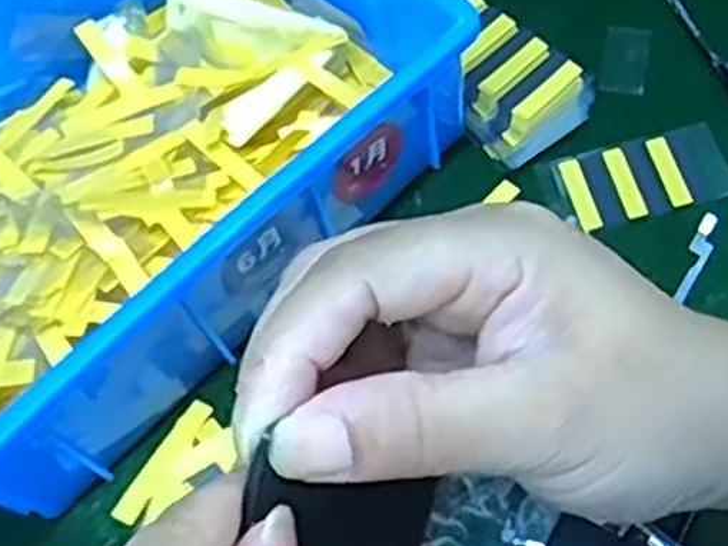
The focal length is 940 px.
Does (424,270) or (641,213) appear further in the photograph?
(641,213)

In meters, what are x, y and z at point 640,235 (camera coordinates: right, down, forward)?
(0.096, -0.013, 0.314)

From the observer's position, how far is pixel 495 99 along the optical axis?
33.7 cm

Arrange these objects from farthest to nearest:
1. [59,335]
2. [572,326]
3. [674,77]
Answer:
[674,77]
[59,335]
[572,326]

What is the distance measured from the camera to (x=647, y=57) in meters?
0.35

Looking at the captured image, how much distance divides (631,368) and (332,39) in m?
0.19

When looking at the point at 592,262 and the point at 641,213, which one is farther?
the point at 641,213

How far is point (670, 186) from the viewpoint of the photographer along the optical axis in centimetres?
32.0

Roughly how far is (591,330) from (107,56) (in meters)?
0.23

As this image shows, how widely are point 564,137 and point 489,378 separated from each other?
16.4 cm

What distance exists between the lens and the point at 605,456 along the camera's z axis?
188mm

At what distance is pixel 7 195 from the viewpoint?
327 mm

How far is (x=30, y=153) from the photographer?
1.099 ft

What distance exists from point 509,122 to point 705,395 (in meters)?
0.17

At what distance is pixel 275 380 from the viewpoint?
190 mm

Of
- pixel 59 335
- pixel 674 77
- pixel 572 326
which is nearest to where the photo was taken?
pixel 572 326

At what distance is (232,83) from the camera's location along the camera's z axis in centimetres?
33.7

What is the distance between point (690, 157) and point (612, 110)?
1.41 inches

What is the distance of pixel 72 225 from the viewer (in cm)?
31.4

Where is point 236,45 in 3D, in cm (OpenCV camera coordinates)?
(-4.1, -8.0, 34.4)

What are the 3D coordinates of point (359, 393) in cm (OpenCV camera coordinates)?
(0.1, 2.4, 19.0)

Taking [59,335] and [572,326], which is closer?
[572,326]

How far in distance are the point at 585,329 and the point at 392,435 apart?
1.75 inches
